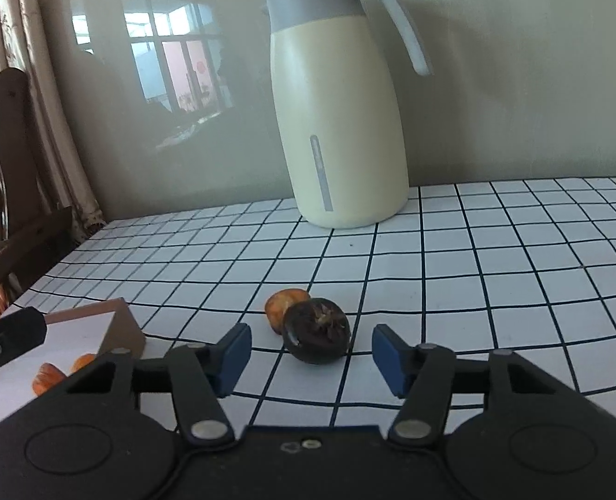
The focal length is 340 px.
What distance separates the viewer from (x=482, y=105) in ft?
1.22

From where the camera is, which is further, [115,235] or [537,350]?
[115,235]

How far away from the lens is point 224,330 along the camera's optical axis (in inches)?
10.18

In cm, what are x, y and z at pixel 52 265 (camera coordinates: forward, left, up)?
(55.0, 50.9, -3.2)

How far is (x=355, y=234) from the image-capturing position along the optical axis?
13.70 inches

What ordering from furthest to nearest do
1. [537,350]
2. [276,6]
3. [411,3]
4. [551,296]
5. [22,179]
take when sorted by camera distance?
[22,179] → [411,3] → [276,6] → [551,296] → [537,350]

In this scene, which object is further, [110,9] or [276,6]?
[110,9]

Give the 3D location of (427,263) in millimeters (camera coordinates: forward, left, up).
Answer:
(278, -100, -11)

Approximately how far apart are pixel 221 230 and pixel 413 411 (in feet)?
1.30

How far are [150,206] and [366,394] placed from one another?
560 mm

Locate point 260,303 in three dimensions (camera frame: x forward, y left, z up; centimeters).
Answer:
(28.2, 3.9, -4.4)

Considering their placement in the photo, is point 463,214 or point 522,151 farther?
point 522,151

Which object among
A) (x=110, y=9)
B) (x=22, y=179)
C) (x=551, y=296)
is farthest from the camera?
(x=22, y=179)

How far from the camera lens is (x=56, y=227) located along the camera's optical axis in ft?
1.78

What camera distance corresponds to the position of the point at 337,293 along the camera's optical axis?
0.27 m

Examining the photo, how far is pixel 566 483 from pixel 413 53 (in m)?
0.33

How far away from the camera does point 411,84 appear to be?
15.25 inches

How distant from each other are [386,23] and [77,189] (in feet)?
2.08

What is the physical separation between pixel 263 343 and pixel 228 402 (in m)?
0.05

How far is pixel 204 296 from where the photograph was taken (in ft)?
1.01

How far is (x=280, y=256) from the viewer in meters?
0.34

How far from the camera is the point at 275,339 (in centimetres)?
24.0

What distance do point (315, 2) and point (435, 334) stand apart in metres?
0.30
